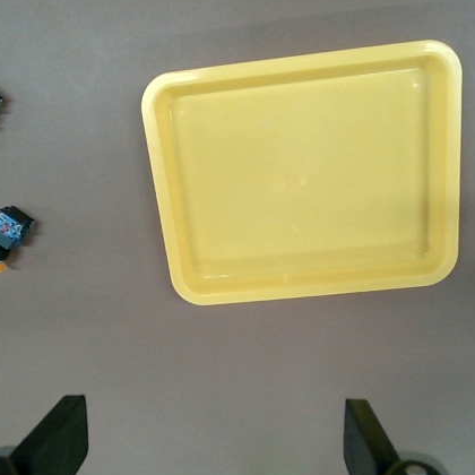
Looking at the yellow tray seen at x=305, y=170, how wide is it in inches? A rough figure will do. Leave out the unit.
13
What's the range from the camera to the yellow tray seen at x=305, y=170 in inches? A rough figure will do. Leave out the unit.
20
